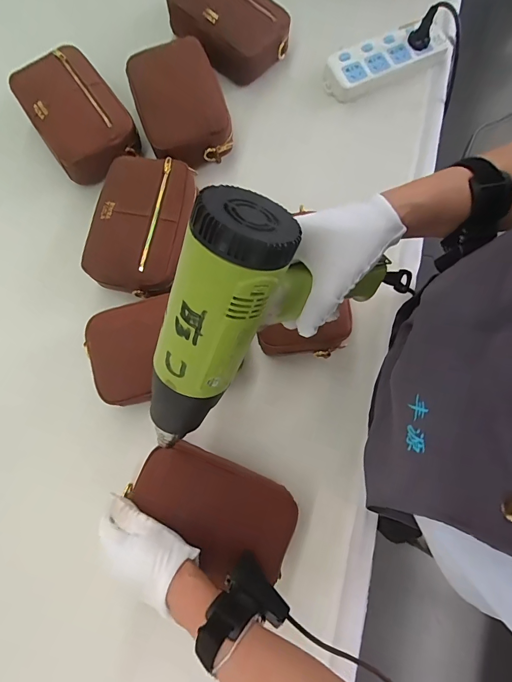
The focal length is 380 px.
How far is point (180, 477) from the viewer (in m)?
0.430

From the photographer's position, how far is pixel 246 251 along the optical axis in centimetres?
21.7

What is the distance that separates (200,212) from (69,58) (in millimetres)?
519

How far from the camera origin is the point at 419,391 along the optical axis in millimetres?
258

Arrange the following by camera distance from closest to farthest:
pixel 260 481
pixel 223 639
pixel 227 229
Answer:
pixel 227 229
pixel 223 639
pixel 260 481

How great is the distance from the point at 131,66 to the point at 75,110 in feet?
0.361

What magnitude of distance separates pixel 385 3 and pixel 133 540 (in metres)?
1.005

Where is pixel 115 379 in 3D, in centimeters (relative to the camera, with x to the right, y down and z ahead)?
(-17.7, 4.8, 47.4)

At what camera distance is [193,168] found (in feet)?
1.852

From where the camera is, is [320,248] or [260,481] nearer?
[320,248]

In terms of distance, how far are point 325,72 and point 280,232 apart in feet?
1.775

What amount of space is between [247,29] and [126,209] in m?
0.328

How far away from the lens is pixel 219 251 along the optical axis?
0.218 meters

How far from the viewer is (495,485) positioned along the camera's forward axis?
195 millimetres

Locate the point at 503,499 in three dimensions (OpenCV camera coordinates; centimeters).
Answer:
(12.5, 8.0, 19.0)

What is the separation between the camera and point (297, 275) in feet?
0.976

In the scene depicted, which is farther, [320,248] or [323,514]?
[323,514]

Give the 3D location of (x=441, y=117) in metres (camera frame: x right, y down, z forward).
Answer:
(0.308, -0.371, 0.625)

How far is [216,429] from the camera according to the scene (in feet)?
1.651

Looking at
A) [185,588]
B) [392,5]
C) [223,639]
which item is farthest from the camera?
[392,5]

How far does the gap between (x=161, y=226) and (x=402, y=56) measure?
0.476 meters

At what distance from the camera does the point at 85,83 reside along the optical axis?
535 mm

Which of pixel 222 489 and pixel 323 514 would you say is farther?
pixel 323 514
